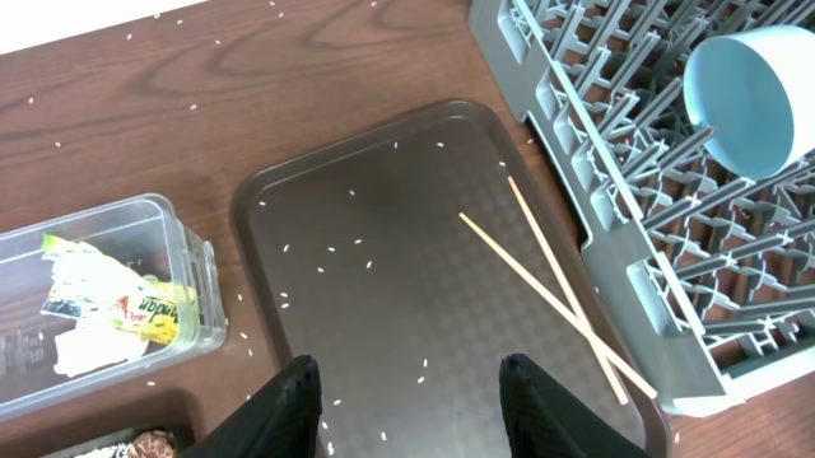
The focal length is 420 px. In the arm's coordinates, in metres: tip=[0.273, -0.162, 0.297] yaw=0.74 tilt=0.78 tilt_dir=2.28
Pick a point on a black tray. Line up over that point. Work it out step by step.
Black tray: at (439, 305)
Where the gripper would land: (399, 370)
Offset right in the image ≈ 0.038 m
Offset up in the image ≈ 0.059 m
Image right, in the arm's axes = (cos(yaw), sin(yaw)) = (cos(0.74), sin(0.74)) = (0.738, 0.674)
Image up, in the arm's axes = (-sin(yaw), cos(yaw)) = (-0.674, 0.738)
Move = offset right · image right + offset up · image up = 0.038 · (0.738, 0.674) + 0.059 · (-0.674, 0.738) = (-0.012, 0.069) m
New position = tip + move = (0.273, -0.162) + (-0.012, 0.069) = (0.261, -0.093) m
Length of the move = √((-0.012)² + 0.069²) = 0.070 m
Lined up before the move (within 0.02 m)? 0.070 ≥ 0.02, so no
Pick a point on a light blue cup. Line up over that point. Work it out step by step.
Light blue cup: at (748, 89)
Where the gripper would land: (399, 370)
Offset right in the image ≈ 0.262 m
Offset up in the image ≈ 0.205 m
Image right, in the arm's axes = (cos(yaw), sin(yaw)) = (cos(0.74), sin(0.74)) = (0.738, 0.674)
Image up, in the arm's axes = (-sin(yaw), cos(yaw)) = (-0.674, 0.738)
Move = offset right · image right + offset up · image up = 0.262 · (0.738, 0.674) + 0.205 · (-0.674, 0.738) = (0.055, 0.328) m
New position = tip + move = (0.273, -0.162) + (0.055, 0.328) = (0.328, 0.166) m
Length of the move = √(0.055² + 0.328²) = 0.333 m
Lined up before the move (within 0.02 m)? 0.333 ≥ 0.02, so no
